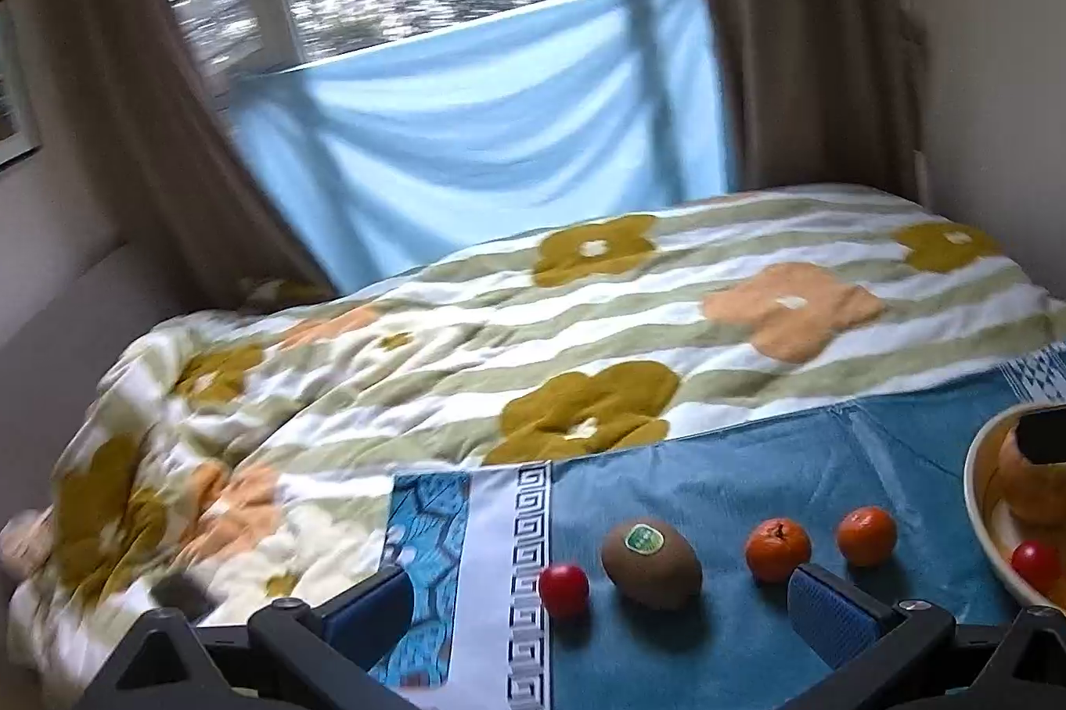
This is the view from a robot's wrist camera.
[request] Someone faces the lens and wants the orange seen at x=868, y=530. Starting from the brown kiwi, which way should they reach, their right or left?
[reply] Left.
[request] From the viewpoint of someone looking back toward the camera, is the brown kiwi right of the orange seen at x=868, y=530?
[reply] Yes.
